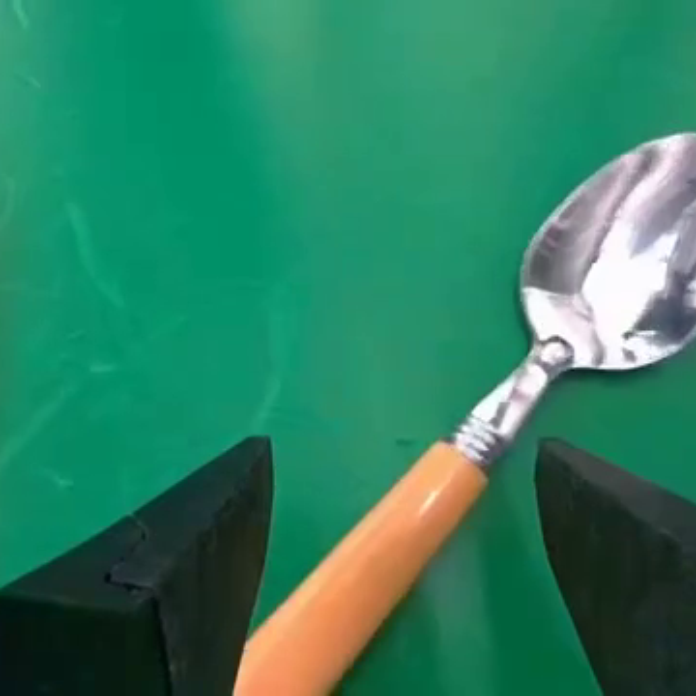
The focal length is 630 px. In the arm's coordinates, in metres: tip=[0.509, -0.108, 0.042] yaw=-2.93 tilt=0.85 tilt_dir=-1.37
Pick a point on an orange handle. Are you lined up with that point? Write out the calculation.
Orange handle: at (372, 561)
Where the gripper would land if lowered straight down: (400, 485)
Offset right in the picture ≈ -0.006 m
Offset up in the picture ≈ -0.014 m
Picture right, in the arm's axes = (cos(yaw), sin(yaw)) = (cos(-2.93), sin(-2.93)) = (-0.978, -0.210)
Picture up, in the arm's axes = (-sin(yaw), cos(yaw)) = (0.210, -0.978)
Move = offset right × picture right + offset up × picture up = -0.006 × (-0.978, -0.210) + (-0.014) × (0.210, -0.978) = (0.003, 0.015) m
New position = tip + move = (0.509, -0.108) + (0.003, 0.015) = (0.512, -0.093) m
Distance to move = √(0.003² + 0.015²) = 0.015 m
Lined up (within 0.02 m)? 0.015 < 0.02, so yes
